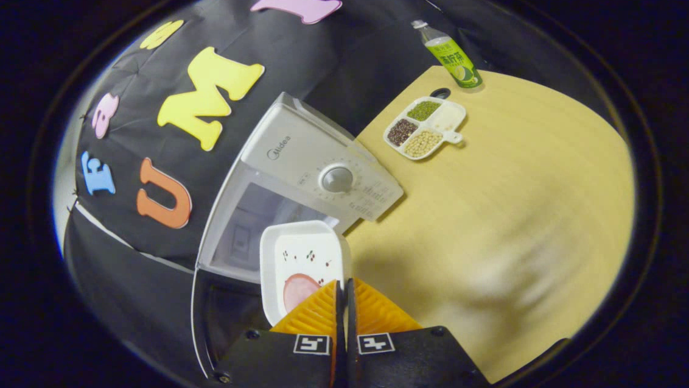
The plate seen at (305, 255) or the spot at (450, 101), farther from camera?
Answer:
the spot at (450, 101)
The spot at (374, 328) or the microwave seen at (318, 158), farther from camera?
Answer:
the microwave seen at (318, 158)
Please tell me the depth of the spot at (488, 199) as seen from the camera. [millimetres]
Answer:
about 212 mm
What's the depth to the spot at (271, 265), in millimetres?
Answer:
about 221 mm
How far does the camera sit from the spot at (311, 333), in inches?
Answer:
about 2.7 in
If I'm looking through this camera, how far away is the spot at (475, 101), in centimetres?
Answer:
about 27.8 cm
